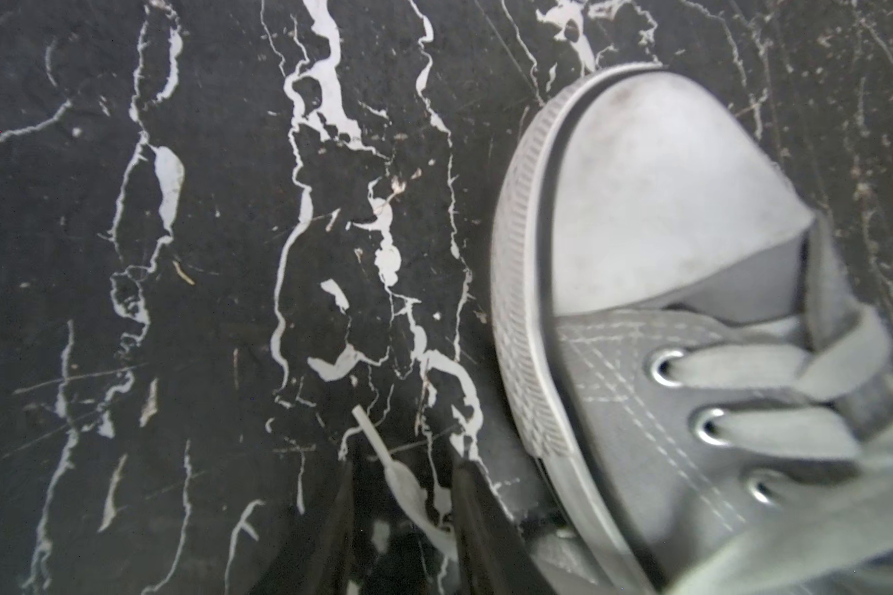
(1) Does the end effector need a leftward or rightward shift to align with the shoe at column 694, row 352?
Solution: right
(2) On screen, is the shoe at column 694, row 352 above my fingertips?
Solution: yes
